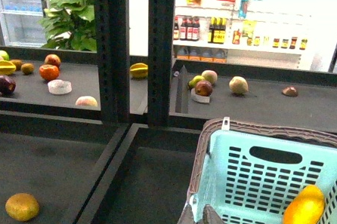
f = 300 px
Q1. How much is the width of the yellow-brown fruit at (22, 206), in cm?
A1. 7.3 cm.

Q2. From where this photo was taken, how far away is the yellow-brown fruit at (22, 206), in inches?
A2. 25.4 in.

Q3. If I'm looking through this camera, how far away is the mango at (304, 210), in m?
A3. 0.598 m.

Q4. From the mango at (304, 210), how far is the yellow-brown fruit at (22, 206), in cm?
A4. 58.7 cm.

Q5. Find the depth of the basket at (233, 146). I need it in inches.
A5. 25.2 in.

